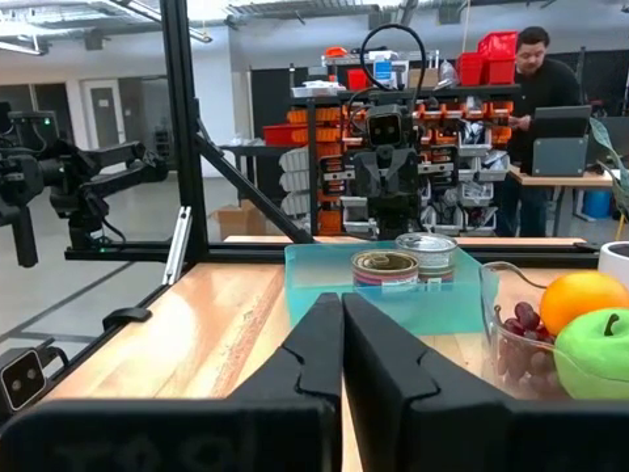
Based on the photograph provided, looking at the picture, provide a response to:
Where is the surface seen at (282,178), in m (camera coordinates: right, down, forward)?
(-0.220, -0.384, 2.863)

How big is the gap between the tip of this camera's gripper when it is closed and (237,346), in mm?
409

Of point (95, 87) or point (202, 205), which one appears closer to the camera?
point (202, 205)

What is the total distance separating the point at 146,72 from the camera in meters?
4.86

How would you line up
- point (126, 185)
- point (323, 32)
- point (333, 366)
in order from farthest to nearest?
point (323, 32)
point (126, 185)
point (333, 366)

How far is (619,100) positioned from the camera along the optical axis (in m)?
4.15

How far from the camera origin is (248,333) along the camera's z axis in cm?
51.9

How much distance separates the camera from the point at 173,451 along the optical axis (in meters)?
0.04

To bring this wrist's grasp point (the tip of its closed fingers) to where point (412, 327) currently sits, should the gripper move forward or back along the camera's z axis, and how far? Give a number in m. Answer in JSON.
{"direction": "forward", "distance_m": 0.395}

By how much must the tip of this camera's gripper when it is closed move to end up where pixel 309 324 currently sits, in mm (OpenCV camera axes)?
(-7, -2, -25)

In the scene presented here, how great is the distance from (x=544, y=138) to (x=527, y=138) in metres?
0.09

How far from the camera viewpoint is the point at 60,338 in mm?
2193

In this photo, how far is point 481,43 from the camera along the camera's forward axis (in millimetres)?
2079

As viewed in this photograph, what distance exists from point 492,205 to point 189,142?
1.84 m

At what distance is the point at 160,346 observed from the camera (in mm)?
495

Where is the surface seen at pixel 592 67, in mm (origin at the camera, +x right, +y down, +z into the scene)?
(2672, -1619, 4149)

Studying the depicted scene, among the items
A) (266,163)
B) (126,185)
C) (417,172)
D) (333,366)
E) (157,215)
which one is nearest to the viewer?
(333,366)

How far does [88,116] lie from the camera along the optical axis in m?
4.87

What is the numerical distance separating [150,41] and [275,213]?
498.0 cm

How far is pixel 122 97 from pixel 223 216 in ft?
8.28

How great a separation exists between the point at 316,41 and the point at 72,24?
274.6 centimetres

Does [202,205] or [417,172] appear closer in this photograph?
[417,172]

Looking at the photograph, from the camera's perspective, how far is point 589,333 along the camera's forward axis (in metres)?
0.31

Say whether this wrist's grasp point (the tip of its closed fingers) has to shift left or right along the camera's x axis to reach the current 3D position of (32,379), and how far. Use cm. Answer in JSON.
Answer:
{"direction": "left", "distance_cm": 27.4}

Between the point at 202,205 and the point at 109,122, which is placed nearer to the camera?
the point at 202,205

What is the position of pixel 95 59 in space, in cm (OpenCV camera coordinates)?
(-254.5, -204.1, 478.3)

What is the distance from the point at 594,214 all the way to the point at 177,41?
387.6 centimetres
